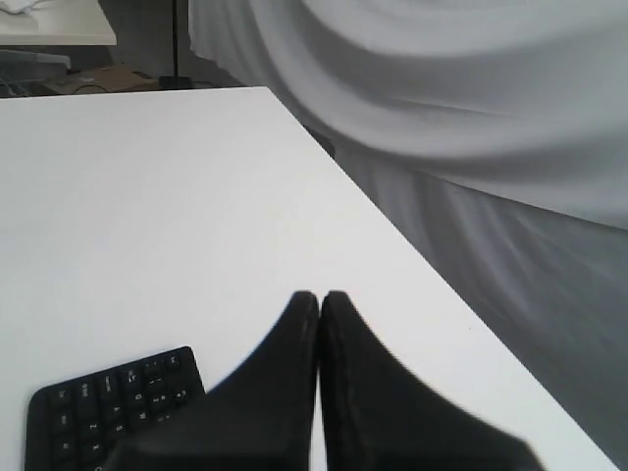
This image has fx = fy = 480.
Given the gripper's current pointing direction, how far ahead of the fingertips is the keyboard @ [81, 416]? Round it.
23 centimetres.
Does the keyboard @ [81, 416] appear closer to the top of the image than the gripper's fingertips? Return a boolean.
False.
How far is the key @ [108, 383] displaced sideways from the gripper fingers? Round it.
Left: 18 centimetres.
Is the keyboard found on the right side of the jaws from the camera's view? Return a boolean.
False
